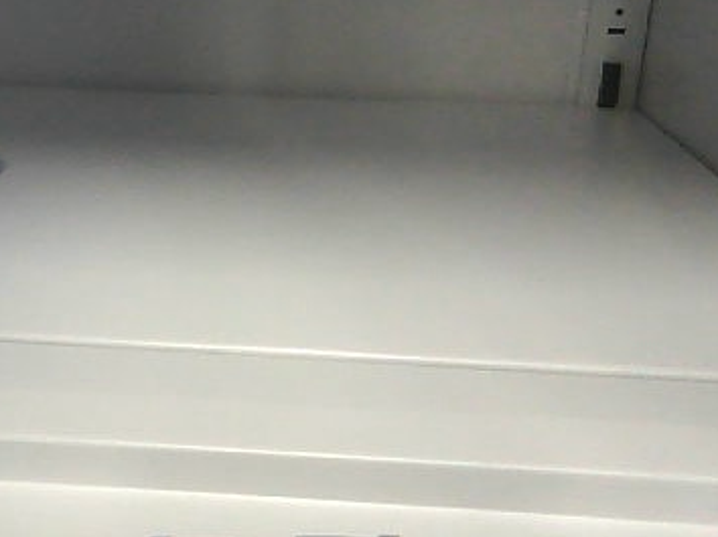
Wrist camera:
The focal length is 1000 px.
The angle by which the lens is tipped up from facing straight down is 68°.
